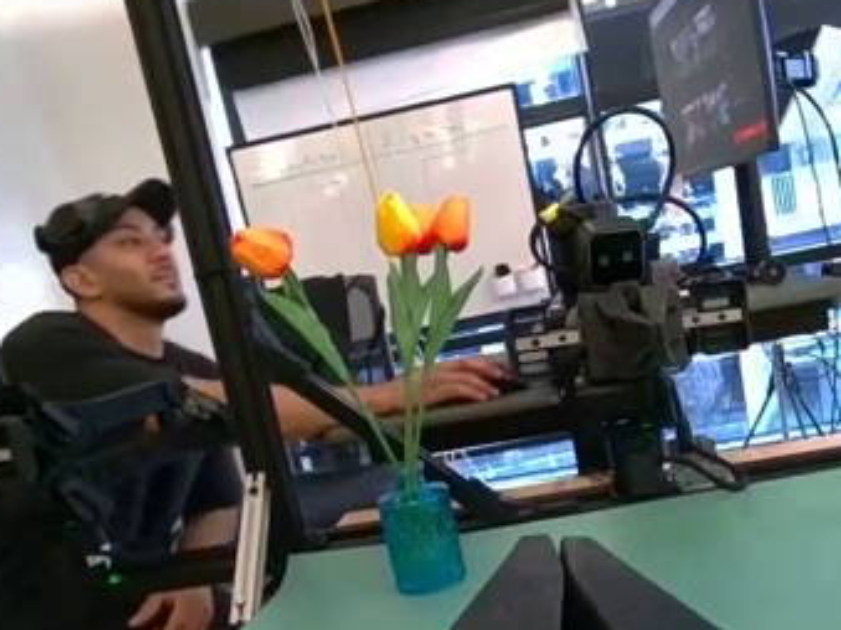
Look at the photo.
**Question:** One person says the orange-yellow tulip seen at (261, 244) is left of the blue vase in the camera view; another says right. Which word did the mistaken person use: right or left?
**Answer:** right

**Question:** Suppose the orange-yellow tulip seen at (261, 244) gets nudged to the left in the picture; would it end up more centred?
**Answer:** no

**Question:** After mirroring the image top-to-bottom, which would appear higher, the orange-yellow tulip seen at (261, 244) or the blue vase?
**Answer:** the blue vase

